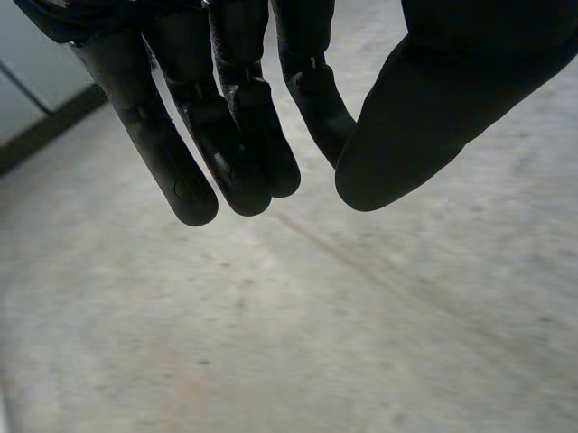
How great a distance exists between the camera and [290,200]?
2.239ft

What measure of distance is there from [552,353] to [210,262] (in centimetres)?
51.7

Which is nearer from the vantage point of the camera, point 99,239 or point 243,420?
point 243,420

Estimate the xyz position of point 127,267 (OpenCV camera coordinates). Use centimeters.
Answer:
(-32.3, 9.6, 70.4)

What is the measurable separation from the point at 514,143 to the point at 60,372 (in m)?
0.88

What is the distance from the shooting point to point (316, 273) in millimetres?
571

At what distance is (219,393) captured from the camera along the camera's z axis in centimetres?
49.9

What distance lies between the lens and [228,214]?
71.0cm

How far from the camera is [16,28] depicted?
1.10m

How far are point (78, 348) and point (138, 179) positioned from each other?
0.42 m

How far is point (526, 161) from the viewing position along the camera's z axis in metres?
0.58

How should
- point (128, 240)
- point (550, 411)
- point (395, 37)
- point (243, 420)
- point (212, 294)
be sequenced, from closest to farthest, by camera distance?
point (550, 411), point (243, 420), point (212, 294), point (128, 240), point (395, 37)

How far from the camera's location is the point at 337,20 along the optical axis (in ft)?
3.49

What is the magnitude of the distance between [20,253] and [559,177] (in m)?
1.12

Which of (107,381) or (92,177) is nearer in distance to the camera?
(107,381)

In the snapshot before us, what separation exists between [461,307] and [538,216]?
0.19 m

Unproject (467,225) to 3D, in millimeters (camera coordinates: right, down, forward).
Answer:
(273, 10, 543)

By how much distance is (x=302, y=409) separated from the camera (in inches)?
17.96

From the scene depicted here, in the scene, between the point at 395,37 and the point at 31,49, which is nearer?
the point at 395,37

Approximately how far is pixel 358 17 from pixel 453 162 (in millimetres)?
651

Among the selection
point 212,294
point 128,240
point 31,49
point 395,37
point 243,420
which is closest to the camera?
point 243,420

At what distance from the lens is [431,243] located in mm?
544

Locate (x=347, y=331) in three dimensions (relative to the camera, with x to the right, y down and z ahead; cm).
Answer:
(8.1, 15.9, 50.1)
